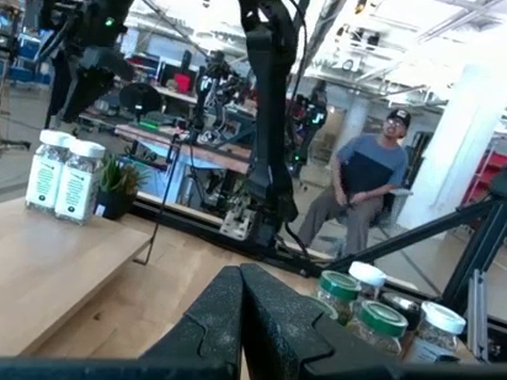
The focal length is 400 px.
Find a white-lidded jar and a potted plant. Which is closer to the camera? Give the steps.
White-lidded jar: at (51, 155), depth ≈ 54.0 cm
Potted plant: at (121, 174), depth ≈ 70.2 cm
Compare the depths: 54.0 < 70.2
Closer: white-lidded jar
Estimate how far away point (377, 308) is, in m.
0.394
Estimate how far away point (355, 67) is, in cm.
420.4
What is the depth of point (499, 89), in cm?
350.2
